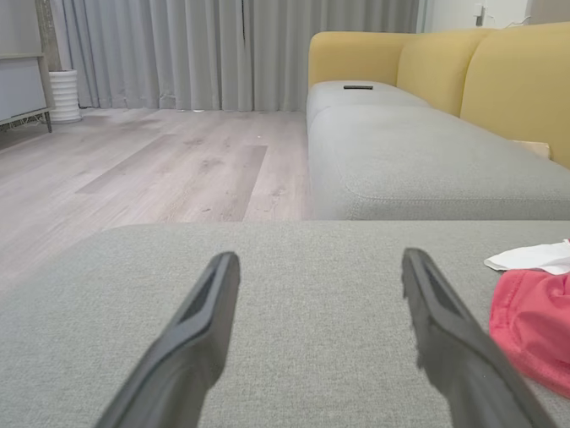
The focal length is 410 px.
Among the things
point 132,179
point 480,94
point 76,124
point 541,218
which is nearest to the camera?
point 541,218

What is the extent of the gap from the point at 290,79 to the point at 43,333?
12.264 feet

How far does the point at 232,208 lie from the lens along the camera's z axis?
63.80 inches

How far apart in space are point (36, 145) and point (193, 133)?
948mm

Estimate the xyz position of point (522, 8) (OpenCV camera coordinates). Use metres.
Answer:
(1.072, -0.936, 1.786)

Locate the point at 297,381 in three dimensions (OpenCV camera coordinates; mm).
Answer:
(9, 115, 278)

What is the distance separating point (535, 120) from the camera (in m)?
1.122

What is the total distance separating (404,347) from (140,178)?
1850 mm

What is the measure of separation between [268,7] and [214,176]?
228.5 centimetres

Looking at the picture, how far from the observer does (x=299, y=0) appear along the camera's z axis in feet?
11.756

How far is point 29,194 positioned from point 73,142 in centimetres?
99.5

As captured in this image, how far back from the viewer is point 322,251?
446mm

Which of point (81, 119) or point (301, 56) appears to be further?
point (301, 56)

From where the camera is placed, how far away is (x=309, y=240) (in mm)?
479

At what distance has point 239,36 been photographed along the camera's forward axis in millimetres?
3707

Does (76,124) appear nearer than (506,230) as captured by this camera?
No

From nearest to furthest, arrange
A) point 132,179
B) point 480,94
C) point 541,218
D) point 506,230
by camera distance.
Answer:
point 506,230
point 541,218
point 480,94
point 132,179

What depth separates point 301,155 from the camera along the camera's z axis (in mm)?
2368

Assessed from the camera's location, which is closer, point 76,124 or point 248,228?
point 248,228

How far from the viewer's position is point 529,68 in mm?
1179

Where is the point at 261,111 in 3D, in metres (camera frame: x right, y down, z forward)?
(-0.213, -0.951, 3.877)

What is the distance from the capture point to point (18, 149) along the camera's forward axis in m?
2.476

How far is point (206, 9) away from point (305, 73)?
99.1cm
